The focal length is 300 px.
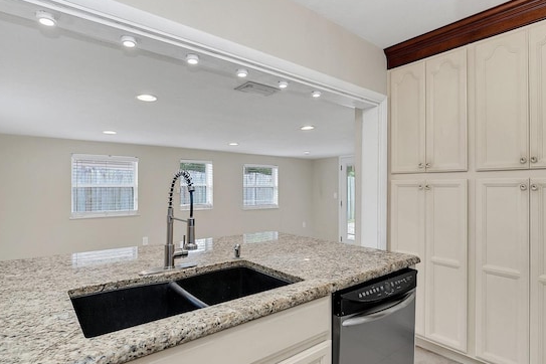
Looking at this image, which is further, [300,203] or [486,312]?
[300,203]

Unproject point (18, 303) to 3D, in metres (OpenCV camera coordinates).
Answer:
(-0.81, 0.38, 0.93)

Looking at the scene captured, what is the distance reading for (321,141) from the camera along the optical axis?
5299mm

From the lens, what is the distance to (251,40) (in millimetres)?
1568

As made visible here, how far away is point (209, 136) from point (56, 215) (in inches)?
112

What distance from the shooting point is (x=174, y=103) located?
2.97 metres

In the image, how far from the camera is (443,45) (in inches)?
87.1

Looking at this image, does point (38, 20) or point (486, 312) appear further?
point (486, 312)

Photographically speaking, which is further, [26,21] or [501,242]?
[501,242]

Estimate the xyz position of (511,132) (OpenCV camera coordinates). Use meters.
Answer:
(1.47, -0.31, 1.94)

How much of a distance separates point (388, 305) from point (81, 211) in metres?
5.30

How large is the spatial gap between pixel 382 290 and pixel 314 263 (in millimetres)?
325

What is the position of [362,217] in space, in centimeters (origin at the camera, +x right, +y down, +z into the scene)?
(74, 30, 255)

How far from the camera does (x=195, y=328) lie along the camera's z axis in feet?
2.67

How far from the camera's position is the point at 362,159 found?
8.40 ft

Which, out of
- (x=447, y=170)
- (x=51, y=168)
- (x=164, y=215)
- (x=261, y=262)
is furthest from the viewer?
(x=164, y=215)

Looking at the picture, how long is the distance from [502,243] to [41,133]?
5590mm

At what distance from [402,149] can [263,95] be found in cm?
123

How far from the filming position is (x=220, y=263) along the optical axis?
4.94 ft

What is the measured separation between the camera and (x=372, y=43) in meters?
2.34

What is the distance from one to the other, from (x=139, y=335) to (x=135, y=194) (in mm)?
5378

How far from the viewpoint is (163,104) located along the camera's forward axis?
118 inches

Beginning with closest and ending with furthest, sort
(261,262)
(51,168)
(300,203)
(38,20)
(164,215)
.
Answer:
(38,20) < (261,262) < (51,168) < (164,215) < (300,203)
